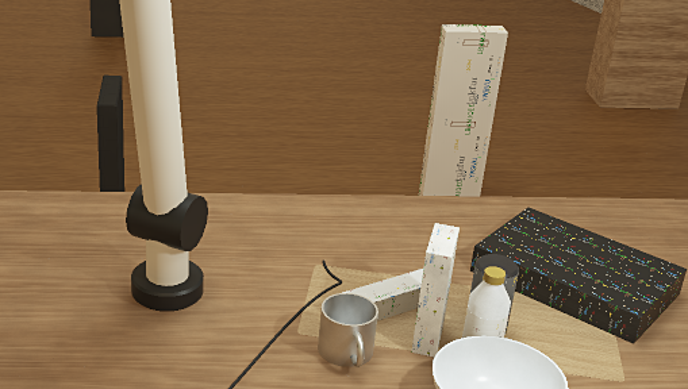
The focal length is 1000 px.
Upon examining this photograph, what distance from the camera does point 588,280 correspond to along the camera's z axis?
1668 millimetres

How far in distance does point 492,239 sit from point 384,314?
0.887ft

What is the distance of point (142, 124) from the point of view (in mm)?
1416

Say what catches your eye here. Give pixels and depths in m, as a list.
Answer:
- bowl (499, 385): 1.474 m
- mug (348, 338): 1.468 m
- box (434, 289): 1.479 m

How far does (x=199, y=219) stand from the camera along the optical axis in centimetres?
155.2

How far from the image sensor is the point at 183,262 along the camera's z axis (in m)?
1.57

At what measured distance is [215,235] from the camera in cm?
179.0

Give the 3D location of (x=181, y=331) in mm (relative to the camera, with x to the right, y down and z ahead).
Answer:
(-250, 212, 1531)

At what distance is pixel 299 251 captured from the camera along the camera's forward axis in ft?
5.80

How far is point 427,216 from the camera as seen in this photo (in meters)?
1.92

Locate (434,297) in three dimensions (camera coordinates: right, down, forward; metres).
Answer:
(0.132, 0.152, 1.485)

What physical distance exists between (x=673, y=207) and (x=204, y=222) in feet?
3.24

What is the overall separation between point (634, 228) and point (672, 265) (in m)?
0.22

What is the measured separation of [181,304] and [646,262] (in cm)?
78.6

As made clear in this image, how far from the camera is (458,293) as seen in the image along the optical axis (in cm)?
169.4
